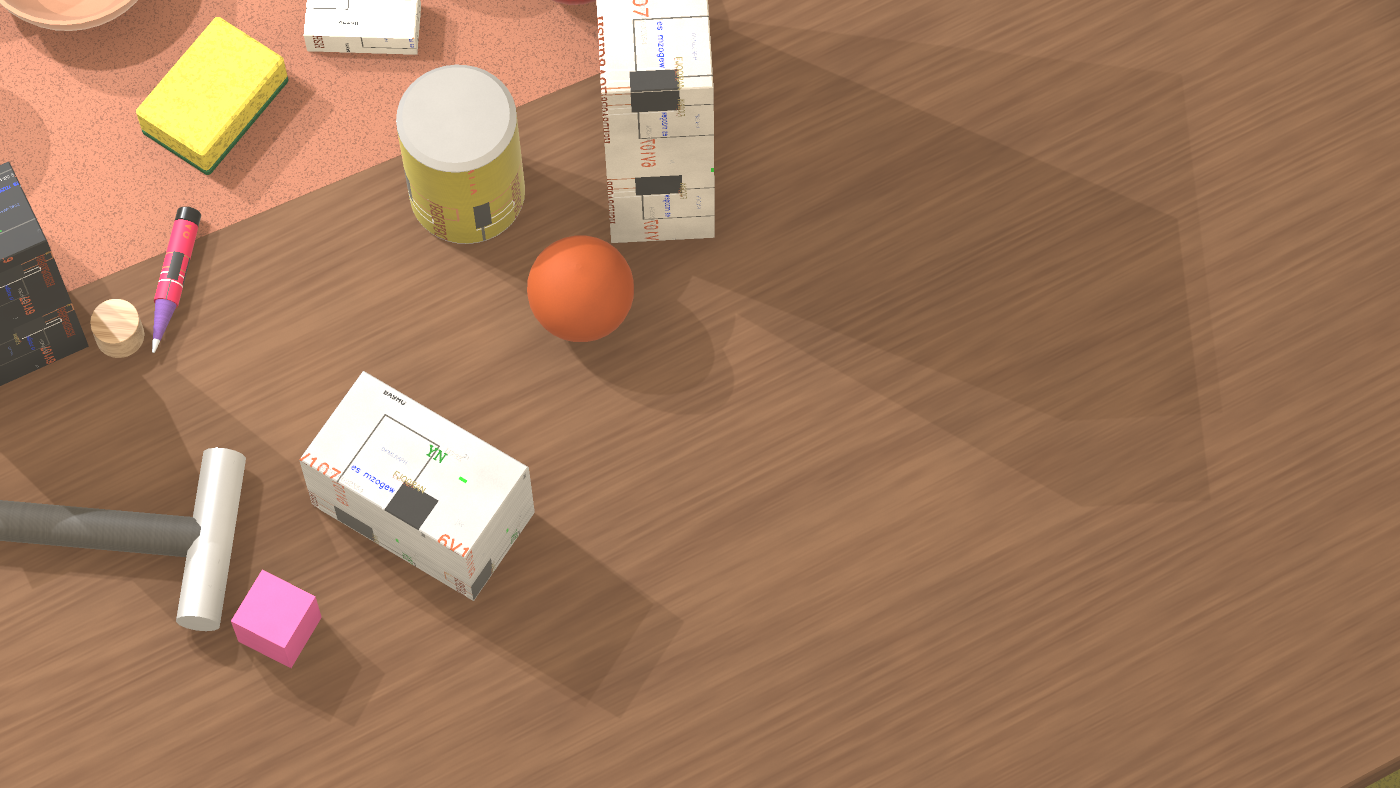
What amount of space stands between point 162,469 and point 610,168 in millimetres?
337

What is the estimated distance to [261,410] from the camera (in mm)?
2293

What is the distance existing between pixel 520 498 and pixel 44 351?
1.054ft

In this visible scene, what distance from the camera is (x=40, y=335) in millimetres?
2267

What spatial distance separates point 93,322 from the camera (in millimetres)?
2292

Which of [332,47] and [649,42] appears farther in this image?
[332,47]

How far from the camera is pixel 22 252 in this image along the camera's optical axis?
7.109 feet

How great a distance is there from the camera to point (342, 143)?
7.764 ft

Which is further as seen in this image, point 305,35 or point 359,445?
point 305,35

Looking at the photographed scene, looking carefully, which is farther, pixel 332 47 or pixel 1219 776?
pixel 332 47

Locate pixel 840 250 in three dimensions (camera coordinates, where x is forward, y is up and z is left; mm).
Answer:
(2334, 91, -89)

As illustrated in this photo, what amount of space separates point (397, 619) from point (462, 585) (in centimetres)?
4.7

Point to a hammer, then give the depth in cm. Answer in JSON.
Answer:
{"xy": [153, 534], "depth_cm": 223.5}

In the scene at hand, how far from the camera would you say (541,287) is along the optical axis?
2264mm

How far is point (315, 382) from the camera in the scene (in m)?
2.301

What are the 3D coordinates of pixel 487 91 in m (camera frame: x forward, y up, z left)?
(2.257, 0.186, 0.131)

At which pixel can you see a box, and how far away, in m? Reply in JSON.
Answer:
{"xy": [363, 26], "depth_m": 2.374}

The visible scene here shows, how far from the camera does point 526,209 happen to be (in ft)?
7.700

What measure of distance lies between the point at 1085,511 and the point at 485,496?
37.3 cm
